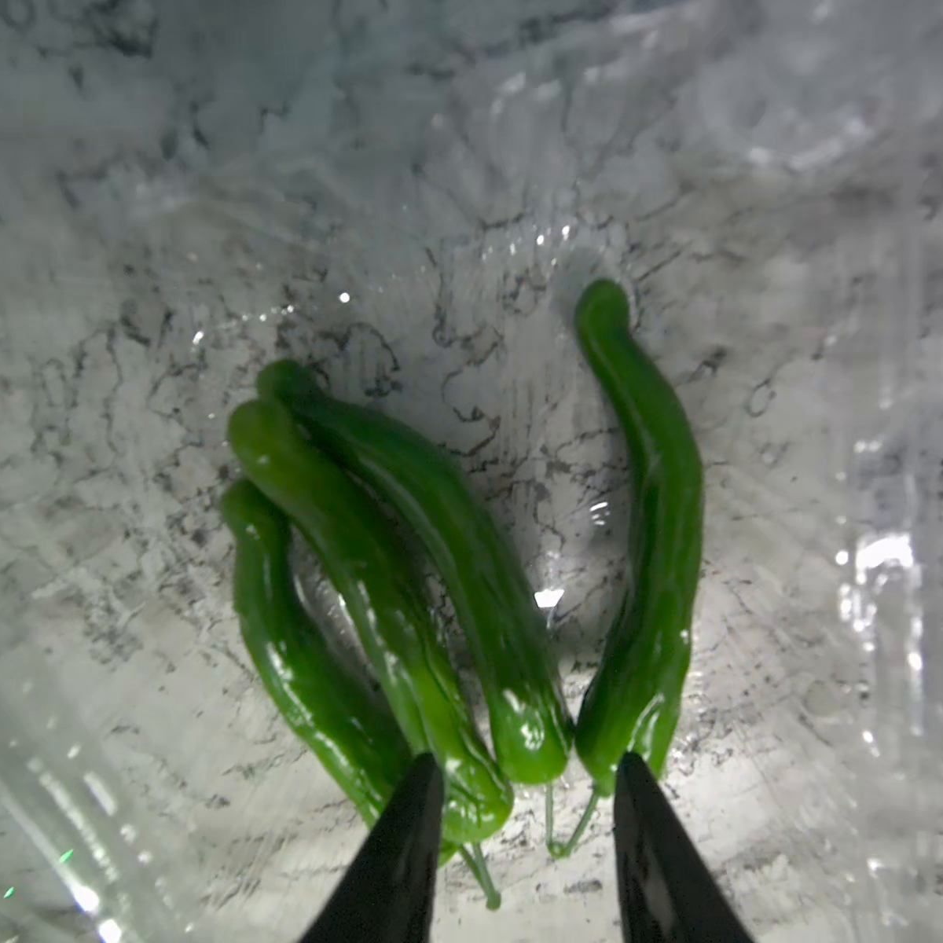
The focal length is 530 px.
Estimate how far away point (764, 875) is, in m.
0.17
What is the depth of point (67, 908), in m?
0.16
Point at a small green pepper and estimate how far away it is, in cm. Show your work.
Location: (335, 515)
Endpoints: (263, 398), (499, 827)
Apparent span = √((499 − 263)² + (827 − 398)²) = 490 px
Physical span ≈ 9.3 cm
Distance = focal length × physical span ÷ apparent span = 530 × 9.3 ÷ 490 = 10.1 cm
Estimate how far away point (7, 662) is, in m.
0.13
